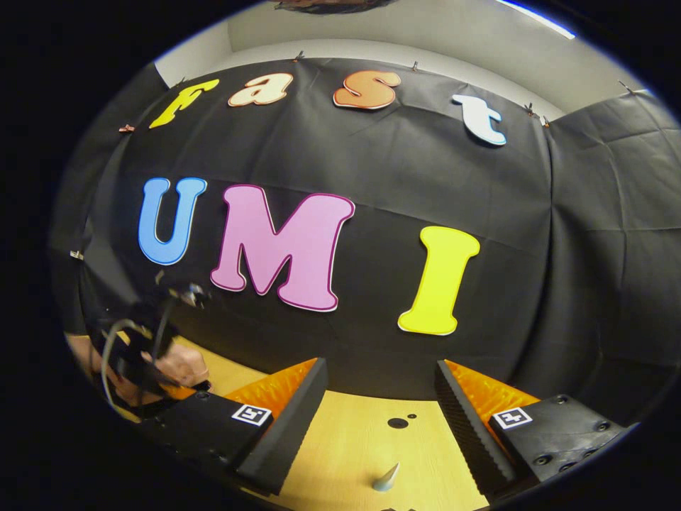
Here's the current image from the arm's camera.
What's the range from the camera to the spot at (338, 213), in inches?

21.5 in

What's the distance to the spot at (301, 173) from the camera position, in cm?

55.9 cm

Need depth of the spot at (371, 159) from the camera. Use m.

0.558 m

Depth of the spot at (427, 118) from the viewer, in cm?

55.8 cm

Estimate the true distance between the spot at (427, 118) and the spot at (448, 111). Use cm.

10.6 cm

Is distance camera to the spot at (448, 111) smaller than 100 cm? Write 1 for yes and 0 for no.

1

